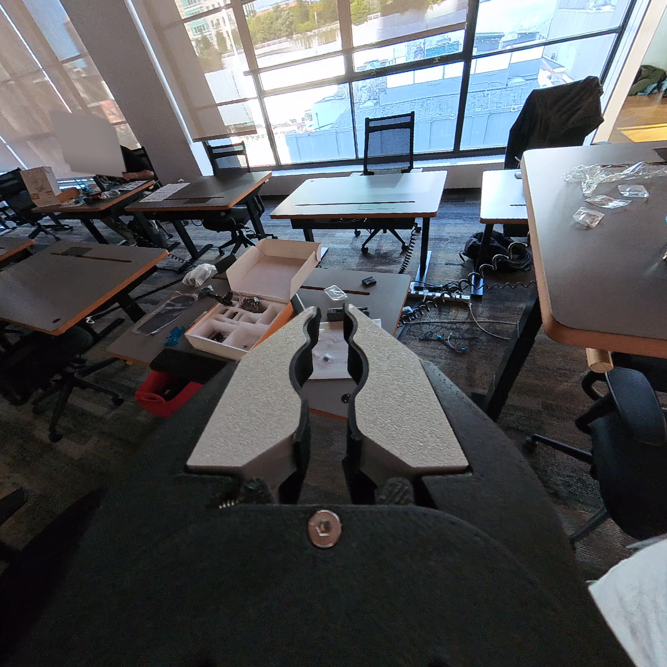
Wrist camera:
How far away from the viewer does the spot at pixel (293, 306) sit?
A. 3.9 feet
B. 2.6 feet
A
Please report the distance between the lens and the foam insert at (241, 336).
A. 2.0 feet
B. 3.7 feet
B
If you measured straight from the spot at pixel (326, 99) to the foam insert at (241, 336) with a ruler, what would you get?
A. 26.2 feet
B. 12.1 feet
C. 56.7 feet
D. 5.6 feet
B
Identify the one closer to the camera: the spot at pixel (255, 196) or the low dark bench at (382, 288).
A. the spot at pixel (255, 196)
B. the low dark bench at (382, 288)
B
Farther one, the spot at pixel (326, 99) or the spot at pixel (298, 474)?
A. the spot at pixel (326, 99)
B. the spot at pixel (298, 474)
A
